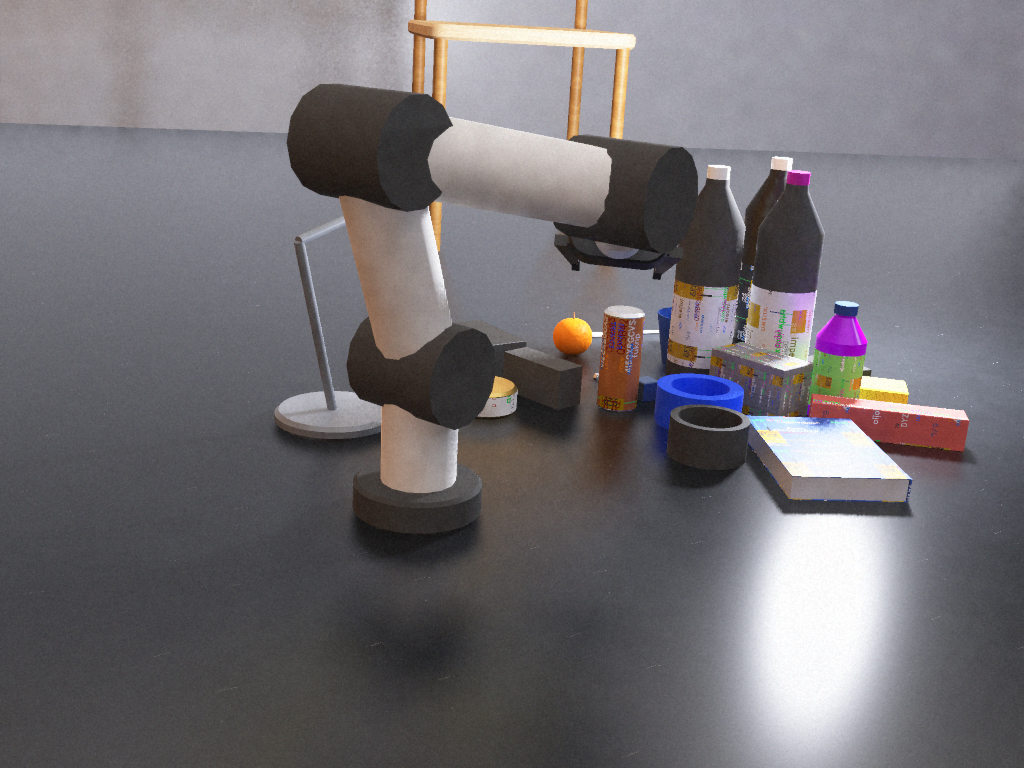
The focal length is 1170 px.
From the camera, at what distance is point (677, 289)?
1614mm

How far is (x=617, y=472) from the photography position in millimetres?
1341

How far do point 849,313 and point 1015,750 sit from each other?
75.7 centimetres

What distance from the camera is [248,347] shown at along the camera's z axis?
173.2 cm

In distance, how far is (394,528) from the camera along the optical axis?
114.8 centimetres

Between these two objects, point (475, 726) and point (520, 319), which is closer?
point (475, 726)

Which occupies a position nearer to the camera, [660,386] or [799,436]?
[799,436]

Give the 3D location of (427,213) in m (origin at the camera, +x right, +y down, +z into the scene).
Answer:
(-0.077, -0.155, 1.066)

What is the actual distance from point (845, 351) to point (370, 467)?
0.665 metres

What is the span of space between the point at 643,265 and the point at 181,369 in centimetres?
69.4

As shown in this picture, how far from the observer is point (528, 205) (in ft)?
3.529

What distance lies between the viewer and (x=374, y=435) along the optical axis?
4.625 feet

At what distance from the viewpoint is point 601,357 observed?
1.535 meters

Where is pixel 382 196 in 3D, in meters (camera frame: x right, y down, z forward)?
(-0.110, -0.159, 0.995)

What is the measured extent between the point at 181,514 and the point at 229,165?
255.0 centimetres

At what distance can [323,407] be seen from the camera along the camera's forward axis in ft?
4.734

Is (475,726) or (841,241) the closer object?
(475,726)
